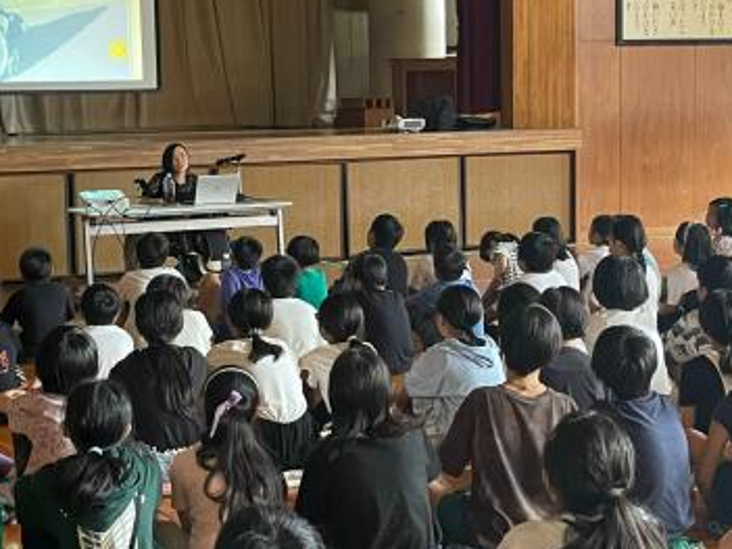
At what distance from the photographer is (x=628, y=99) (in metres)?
11.8

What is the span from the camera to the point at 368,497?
3.99m

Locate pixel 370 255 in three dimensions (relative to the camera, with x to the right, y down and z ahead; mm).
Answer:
(17, -80, 6353)

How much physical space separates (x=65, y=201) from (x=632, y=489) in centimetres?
562

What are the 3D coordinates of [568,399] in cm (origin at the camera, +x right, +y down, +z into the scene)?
(56, 35, 417)

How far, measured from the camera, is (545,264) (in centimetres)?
630

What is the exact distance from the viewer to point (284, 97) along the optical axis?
529 inches

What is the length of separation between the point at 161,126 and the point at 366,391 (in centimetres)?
924

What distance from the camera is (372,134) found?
400 inches

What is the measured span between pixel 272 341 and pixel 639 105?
7.14m

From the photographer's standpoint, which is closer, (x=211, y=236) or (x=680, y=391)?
(x=680, y=391)

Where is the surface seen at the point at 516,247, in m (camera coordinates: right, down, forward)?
(0.74, -0.13, 7.45)

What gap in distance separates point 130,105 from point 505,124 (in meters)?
3.49

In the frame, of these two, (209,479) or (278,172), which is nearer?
(209,479)

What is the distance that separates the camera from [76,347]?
14.3 feet

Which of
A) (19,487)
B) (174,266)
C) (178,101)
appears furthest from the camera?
(178,101)

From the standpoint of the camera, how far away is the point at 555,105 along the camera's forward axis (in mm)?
11079

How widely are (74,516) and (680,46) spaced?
923 centimetres

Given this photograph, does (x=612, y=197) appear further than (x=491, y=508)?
Yes

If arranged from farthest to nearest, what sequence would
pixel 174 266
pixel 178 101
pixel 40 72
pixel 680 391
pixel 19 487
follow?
1. pixel 178 101
2. pixel 40 72
3. pixel 174 266
4. pixel 680 391
5. pixel 19 487

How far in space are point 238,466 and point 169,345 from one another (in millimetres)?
1037

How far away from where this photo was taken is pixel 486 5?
447 inches

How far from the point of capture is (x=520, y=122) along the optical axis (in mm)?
10981
